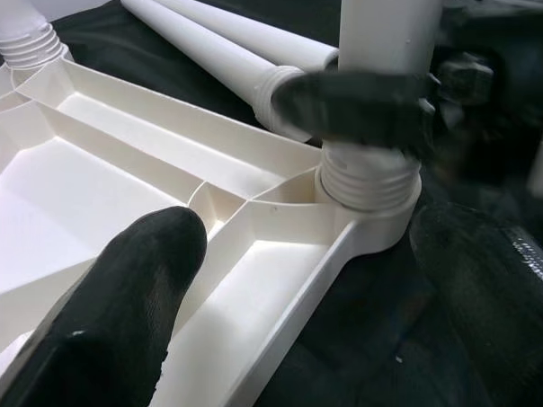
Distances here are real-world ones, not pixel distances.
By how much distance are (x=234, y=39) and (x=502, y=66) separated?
0.275m

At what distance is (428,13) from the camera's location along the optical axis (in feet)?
0.396

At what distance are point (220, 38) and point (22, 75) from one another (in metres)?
0.204

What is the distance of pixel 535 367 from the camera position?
6.0 cm

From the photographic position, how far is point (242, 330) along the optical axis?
0.176m

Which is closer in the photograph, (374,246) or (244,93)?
(374,246)

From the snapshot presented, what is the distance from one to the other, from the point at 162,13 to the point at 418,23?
0.355 metres

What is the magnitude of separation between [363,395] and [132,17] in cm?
51.2

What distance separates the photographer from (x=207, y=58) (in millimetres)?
326

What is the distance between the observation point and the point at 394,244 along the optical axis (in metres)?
0.206

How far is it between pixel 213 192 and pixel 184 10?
269 millimetres

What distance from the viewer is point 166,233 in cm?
8.1

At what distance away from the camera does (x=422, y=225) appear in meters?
0.093

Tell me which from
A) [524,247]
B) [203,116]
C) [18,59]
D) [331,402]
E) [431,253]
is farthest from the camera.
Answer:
[18,59]

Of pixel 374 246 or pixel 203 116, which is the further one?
pixel 203 116

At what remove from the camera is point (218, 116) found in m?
0.253

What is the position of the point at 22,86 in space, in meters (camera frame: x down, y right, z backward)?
(-0.101, -0.216, -0.321)

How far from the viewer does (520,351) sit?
62 millimetres

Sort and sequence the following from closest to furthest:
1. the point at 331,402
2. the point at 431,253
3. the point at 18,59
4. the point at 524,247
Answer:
the point at 524,247
the point at 431,253
the point at 331,402
the point at 18,59

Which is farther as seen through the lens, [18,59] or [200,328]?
[18,59]

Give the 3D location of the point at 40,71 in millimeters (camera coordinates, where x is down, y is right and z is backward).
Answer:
(-120, -210, -336)

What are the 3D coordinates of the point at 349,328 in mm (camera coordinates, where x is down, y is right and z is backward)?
(61, 38, -179)

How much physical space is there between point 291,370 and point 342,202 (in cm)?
8.4
